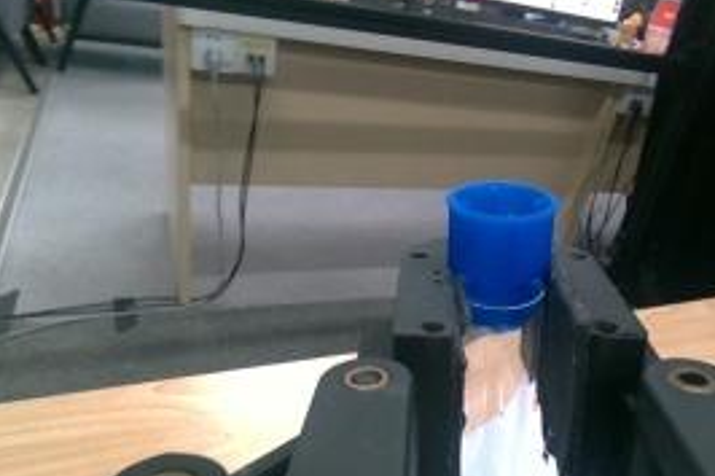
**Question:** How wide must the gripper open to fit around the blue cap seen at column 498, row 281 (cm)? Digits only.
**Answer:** 1.7

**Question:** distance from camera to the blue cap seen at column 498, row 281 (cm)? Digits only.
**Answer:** 9.9

